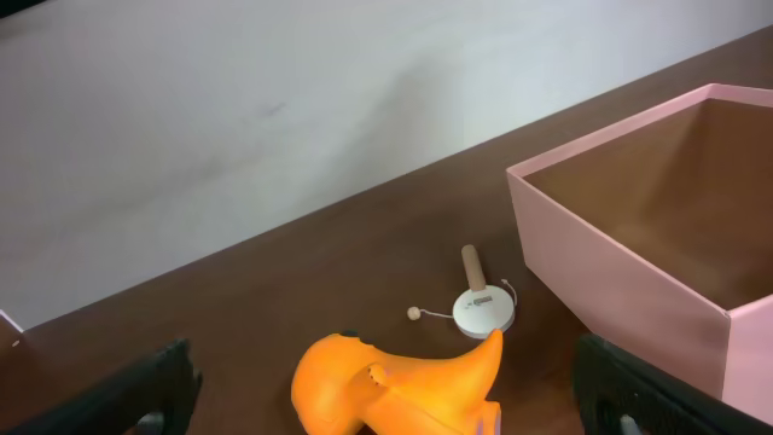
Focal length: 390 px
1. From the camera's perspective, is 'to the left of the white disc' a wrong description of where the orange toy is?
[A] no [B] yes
A
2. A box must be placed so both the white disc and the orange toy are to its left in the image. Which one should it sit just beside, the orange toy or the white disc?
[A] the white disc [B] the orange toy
A
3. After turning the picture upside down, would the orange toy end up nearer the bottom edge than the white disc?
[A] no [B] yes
A
